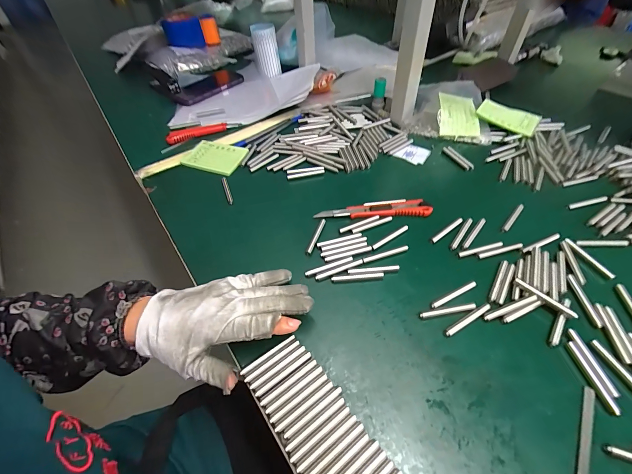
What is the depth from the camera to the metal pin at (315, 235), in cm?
37.4
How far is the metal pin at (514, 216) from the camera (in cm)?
38.0
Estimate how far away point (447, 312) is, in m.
0.300
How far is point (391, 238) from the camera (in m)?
0.368
